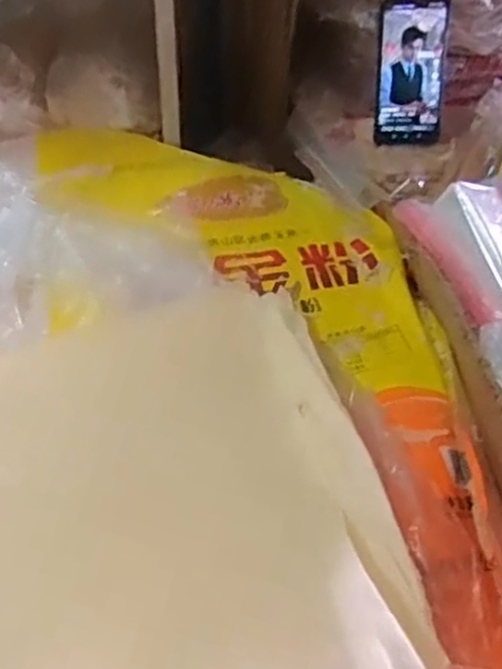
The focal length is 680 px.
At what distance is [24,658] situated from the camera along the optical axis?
467mm

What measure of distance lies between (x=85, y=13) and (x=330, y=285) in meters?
0.625

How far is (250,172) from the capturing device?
92.3 centimetres

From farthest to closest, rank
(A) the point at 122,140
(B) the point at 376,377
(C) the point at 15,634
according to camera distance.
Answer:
(A) the point at 122,140 > (B) the point at 376,377 > (C) the point at 15,634

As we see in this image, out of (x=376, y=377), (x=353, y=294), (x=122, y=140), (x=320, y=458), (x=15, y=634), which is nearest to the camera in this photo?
(x=15, y=634)

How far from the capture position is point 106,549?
529mm

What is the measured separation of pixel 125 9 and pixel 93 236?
51.1cm

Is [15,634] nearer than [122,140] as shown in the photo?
Yes

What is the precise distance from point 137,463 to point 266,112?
2.096 ft

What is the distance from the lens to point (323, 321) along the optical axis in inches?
28.67

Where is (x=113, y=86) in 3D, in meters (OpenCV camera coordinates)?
(-0.188, -0.336, 0.946)

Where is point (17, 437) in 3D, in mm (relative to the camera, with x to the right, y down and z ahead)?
(-210, 93, 595)

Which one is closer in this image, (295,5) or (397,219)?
(397,219)

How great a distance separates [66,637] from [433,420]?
1.228ft

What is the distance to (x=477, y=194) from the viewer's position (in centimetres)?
69.6

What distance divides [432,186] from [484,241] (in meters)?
0.143

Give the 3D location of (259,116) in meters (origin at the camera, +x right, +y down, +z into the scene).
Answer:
(0.011, -0.322, 1.046)

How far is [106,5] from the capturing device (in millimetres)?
1076

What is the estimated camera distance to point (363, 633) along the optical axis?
16.17 inches

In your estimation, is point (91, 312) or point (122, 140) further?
point (122, 140)

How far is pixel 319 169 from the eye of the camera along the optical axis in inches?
34.60

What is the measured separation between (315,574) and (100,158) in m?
0.629

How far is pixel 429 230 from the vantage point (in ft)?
2.310
